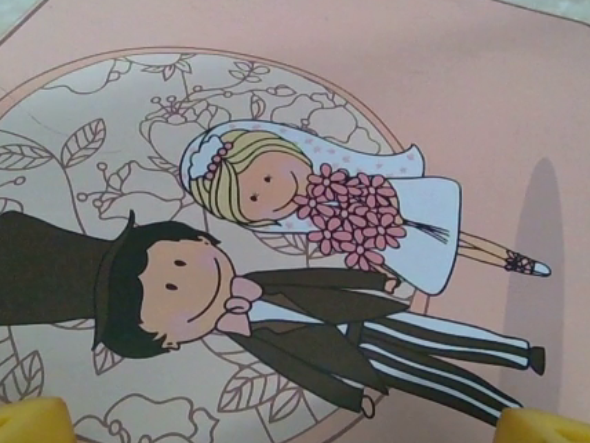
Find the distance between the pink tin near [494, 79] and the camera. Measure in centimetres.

Its depth is about 16.8 cm.

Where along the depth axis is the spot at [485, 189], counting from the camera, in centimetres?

I'd estimate 14.1 cm.

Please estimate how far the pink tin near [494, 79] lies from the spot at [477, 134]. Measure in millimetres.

My estimate is 27 mm.

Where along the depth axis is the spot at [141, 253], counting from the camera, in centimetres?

Its depth is about 11.8 cm.

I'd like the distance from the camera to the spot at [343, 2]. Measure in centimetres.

The camera is 18.3 cm from the spot at [343, 2].

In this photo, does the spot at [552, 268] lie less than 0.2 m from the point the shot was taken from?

yes

